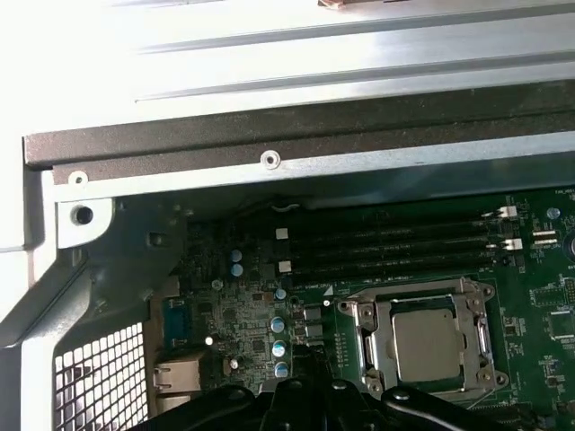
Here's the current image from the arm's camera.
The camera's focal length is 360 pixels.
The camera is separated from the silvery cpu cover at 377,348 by 0.220 metres.
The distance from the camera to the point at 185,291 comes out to 0.235 metres.
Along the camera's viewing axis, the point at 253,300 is 0.233 metres out.
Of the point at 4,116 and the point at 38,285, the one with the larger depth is the point at 4,116.
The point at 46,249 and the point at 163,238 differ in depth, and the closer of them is the point at 46,249.
